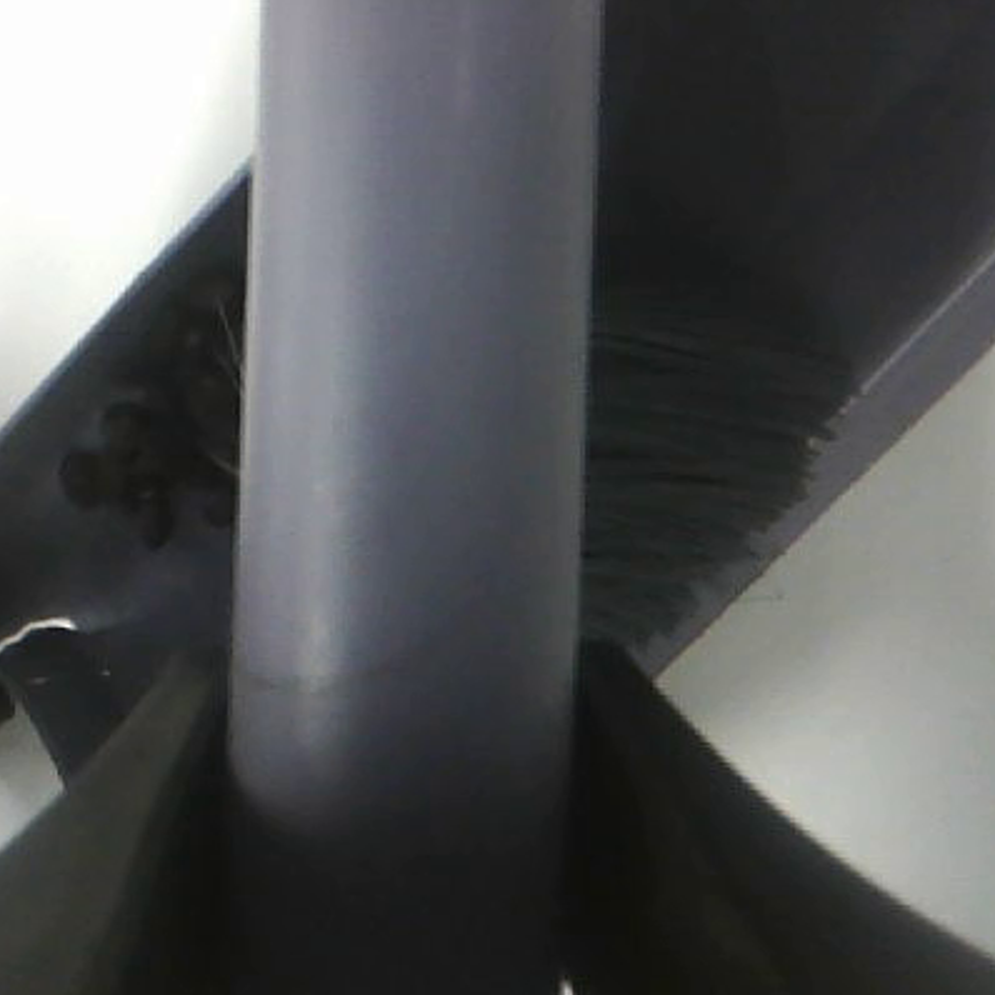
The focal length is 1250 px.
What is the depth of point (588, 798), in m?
0.10
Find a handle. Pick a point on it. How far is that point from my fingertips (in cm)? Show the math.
Where the fingertips would meet: pixel (392, 737), depth ≈ 12.0 cm
Handle: pixel (403, 356), depth ≈ 9.5 cm
Ahead = object depth - fingertip depth = 9.5 - 12.0 = -2.5 cm
Right of the fingertips ≈ 0.1 cm
Down from the fingertips ≈ -3.6 cm
Distance = sqrt(ahead^2 + right^2 + down^2) = sqrt((-2.5)^2 + 0.1^2 + (-3.6)^2) = 4.4 cm
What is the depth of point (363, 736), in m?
0.10
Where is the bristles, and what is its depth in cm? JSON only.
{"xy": [703, 443], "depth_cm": 18.7}
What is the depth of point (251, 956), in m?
0.10
